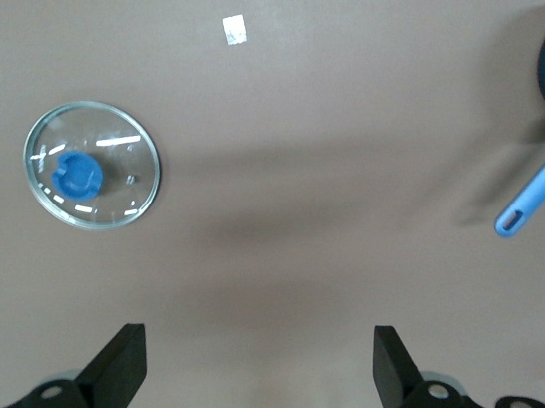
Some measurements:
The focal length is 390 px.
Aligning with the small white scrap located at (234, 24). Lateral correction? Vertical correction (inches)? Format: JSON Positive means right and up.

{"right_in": -2.1, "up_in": 9.1}

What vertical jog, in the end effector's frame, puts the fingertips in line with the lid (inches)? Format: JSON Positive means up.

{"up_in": 2.6}

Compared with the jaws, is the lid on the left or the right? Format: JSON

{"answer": "left"}

